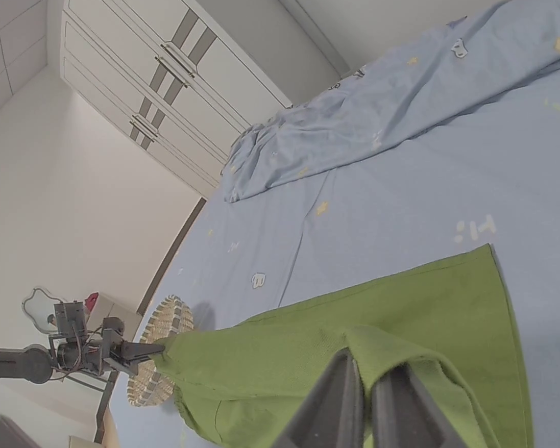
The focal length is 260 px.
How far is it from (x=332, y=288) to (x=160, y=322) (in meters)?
0.55

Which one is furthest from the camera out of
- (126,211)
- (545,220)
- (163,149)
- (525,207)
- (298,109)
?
(126,211)

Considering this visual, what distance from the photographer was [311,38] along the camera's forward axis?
133.3cm

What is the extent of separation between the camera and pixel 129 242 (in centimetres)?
328.6

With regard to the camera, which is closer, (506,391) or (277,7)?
(506,391)

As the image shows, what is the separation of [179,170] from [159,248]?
1.63m

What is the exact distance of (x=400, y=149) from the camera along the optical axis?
0.43 metres

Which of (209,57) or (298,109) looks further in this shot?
(209,57)

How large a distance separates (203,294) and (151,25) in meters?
1.31

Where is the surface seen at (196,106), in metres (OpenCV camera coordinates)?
(-0.514, -0.669, 1.500)

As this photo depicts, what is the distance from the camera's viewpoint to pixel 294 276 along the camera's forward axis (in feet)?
1.48

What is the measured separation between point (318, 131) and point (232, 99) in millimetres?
885

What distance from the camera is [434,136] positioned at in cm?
37.6

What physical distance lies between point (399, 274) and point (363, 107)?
1.280 feet

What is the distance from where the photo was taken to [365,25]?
113.4cm

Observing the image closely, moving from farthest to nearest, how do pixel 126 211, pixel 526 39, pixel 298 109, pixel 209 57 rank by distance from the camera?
pixel 126 211 > pixel 209 57 > pixel 298 109 > pixel 526 39

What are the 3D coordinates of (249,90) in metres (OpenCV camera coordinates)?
(-0.175, -0.645, 1.233)

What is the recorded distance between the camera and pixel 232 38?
102.1cm

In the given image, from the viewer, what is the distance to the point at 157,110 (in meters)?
1.69

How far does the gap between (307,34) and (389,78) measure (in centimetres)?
110.9

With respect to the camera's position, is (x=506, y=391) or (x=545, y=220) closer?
(x=506, y=391)

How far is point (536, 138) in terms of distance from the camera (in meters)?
0.22

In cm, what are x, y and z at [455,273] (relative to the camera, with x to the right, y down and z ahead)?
(17.8, 5.4, 22.9)
